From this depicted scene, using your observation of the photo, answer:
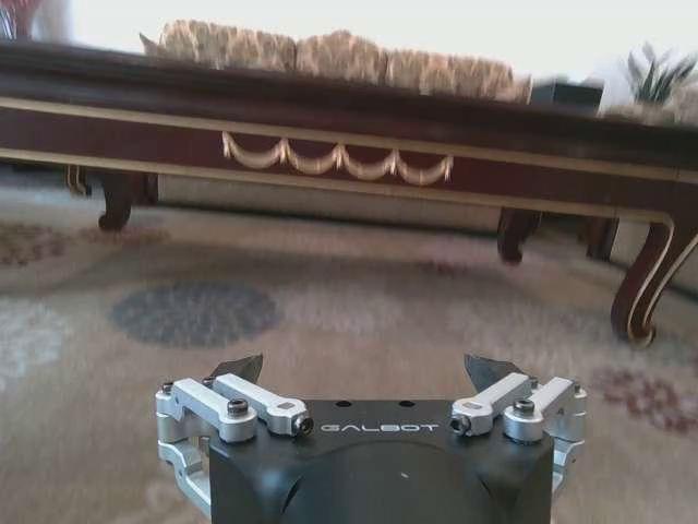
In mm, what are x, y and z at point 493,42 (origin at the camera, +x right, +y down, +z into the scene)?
(945, -1412, 2685)

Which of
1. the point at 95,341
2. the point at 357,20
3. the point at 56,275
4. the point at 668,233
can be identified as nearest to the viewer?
the point at 95,341

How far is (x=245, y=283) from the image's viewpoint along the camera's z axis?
1.155m

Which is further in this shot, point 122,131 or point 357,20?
point 357,20

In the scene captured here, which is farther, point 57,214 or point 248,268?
point 57,214

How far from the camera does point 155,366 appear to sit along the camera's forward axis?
28.45 inches

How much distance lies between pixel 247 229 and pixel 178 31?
134.0 centimetres

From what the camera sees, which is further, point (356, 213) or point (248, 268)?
point (356, 213)

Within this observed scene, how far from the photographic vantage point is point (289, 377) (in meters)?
0.735

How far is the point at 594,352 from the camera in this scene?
956mm

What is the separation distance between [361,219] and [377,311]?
1041mm

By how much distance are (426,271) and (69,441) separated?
113.1 centimetres

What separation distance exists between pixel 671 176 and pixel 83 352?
3.943 feet

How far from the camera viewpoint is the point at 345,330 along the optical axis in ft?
3.081

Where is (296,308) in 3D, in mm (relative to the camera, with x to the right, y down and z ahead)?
(-116, 104, 1029)

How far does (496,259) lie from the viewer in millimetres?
1724

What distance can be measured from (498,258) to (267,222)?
1017 mm

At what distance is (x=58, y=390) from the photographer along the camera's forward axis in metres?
0.630

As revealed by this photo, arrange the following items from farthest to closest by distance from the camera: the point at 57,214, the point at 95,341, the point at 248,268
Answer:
the point at 57,214 > the point at 248,268 > the point at 95,341

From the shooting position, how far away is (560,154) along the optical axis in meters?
0.858

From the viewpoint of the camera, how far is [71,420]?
0.571 m

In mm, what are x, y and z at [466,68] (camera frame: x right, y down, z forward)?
(698, -1127, 2432)

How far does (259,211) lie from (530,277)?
47.49 inches
